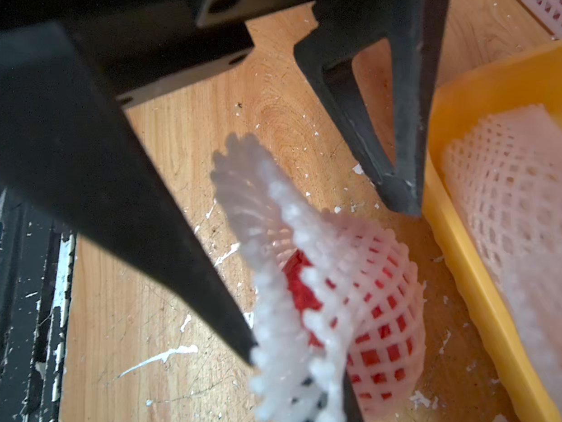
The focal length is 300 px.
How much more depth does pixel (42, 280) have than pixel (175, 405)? About 2.3 inches
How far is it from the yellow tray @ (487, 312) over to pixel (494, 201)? About 2.0 inches
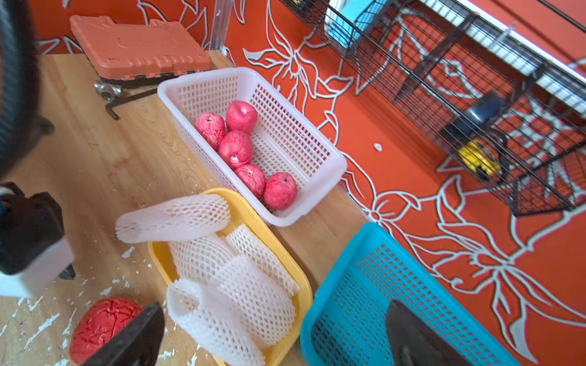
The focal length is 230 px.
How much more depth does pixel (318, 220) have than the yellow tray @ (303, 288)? About 6.7 inches
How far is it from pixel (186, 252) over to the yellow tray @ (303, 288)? About 7.4 inches
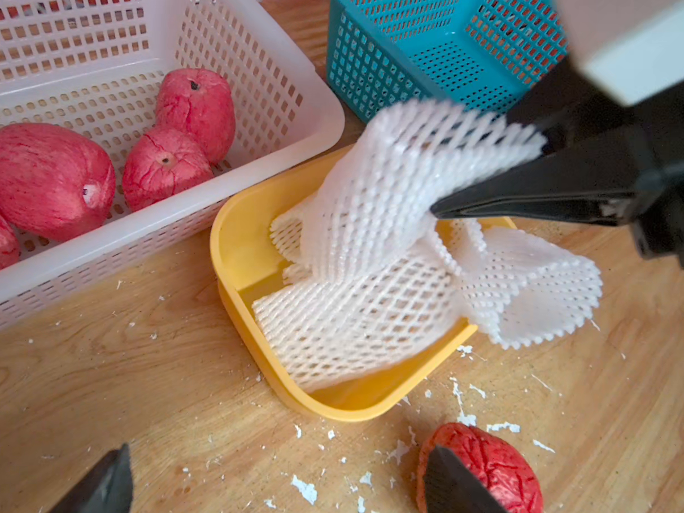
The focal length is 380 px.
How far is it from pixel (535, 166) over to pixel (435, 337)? About 4.6 inches
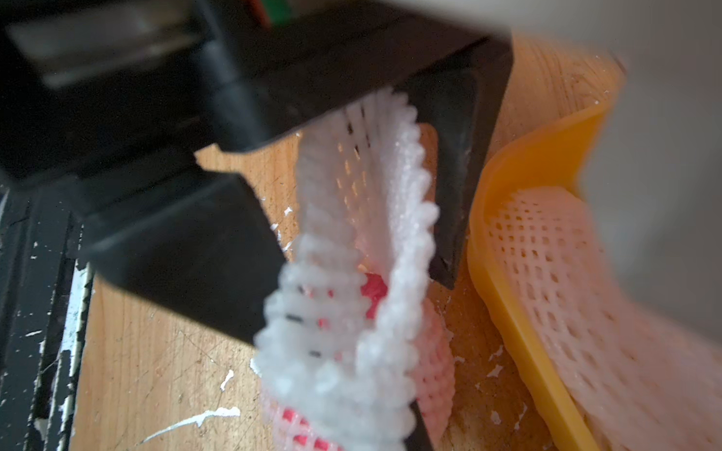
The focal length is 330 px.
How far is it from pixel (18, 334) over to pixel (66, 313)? About 1.1 inches
